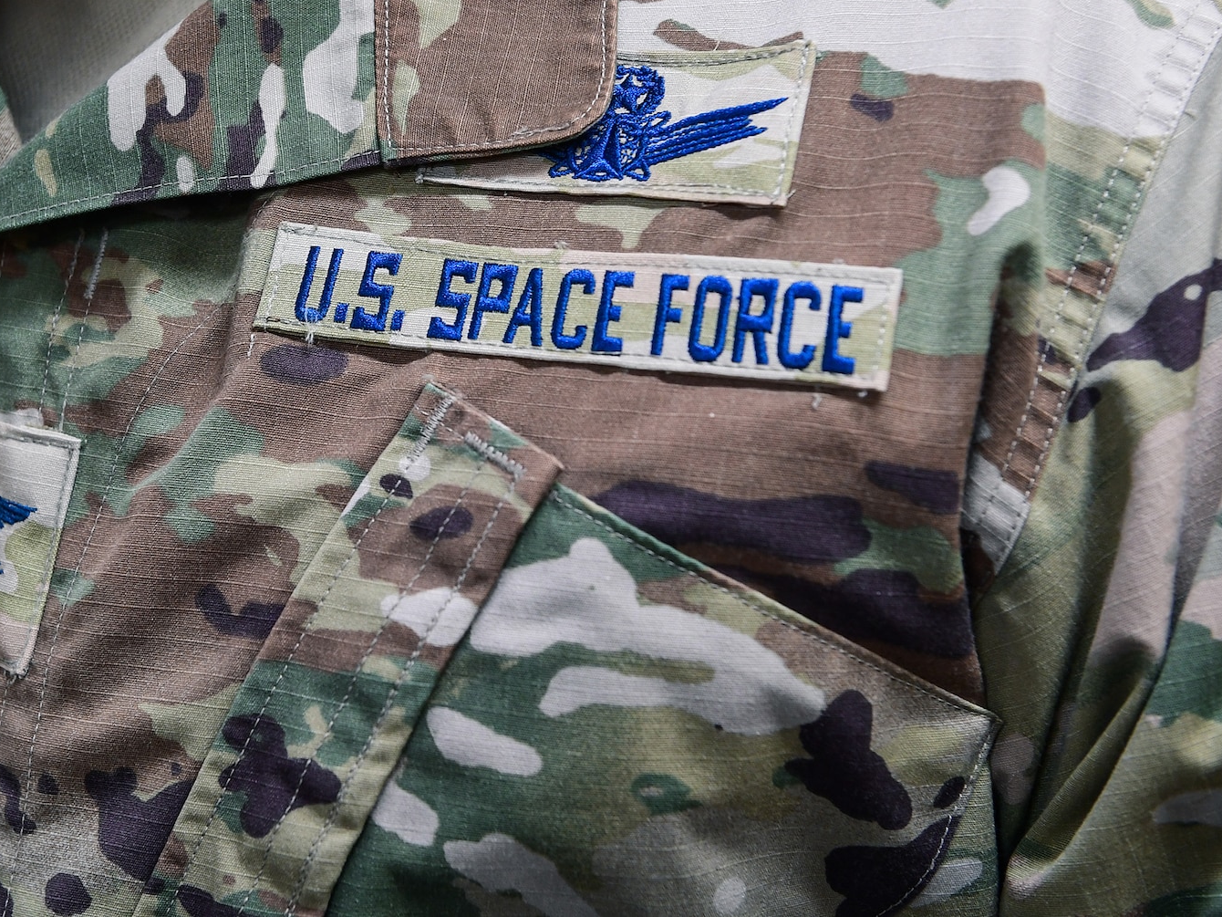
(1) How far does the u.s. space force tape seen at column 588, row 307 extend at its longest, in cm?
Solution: 12.2 cm
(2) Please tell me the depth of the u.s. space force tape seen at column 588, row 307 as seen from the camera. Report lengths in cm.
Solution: 41.2 cm
